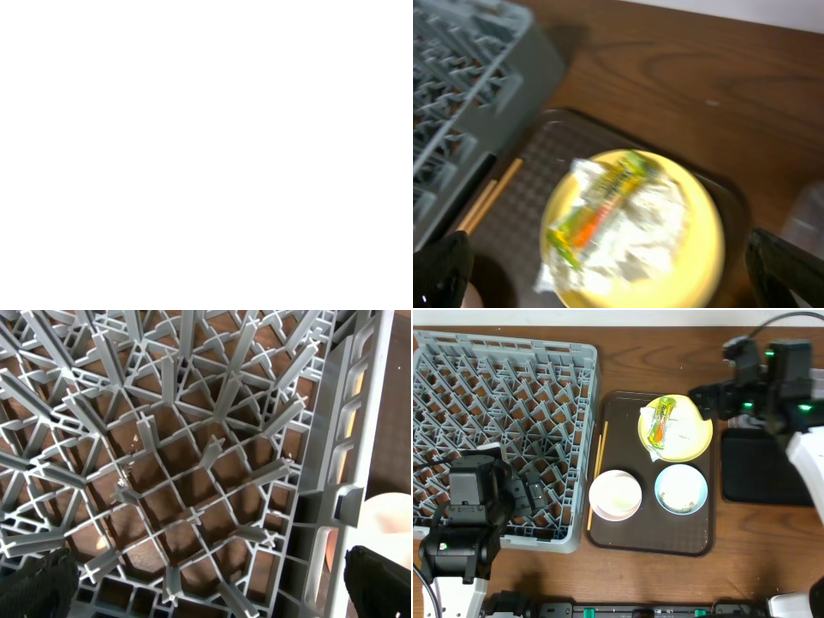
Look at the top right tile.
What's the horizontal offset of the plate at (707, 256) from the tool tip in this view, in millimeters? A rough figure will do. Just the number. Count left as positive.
-100
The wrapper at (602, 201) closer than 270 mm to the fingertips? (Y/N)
Y
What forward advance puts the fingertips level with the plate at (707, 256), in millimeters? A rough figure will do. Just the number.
129
